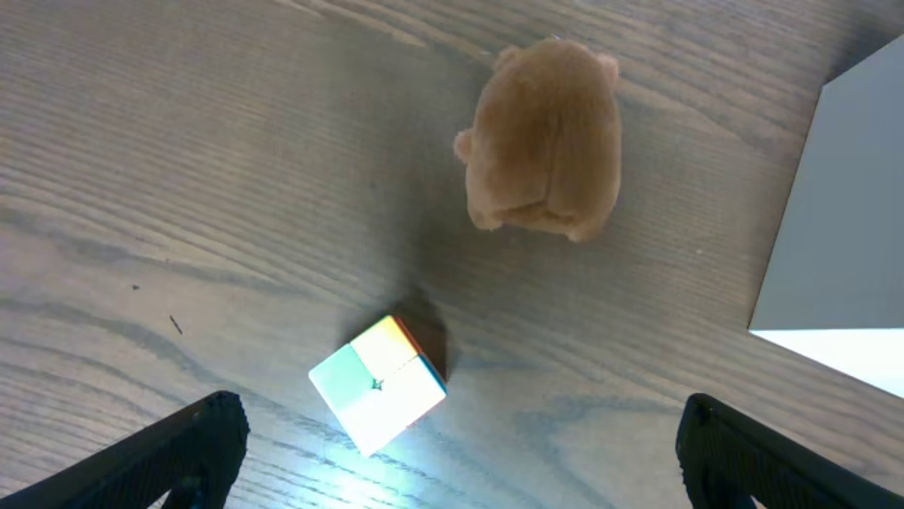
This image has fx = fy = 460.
<question>Do you know how wide the small multicoloured cube at (377,382) is? In cm, please. Answer in a sentence.</question>
<answer>The span of the small multicoloured cube at (377,382) from edge to edge is 5.0 cm.</answer>
<question>the plush at (538,149) how wide
In cm, please. Answer in a sentence.</question>
<answer>The plush at (538,149) has a width of 7.7 cm.</answer>
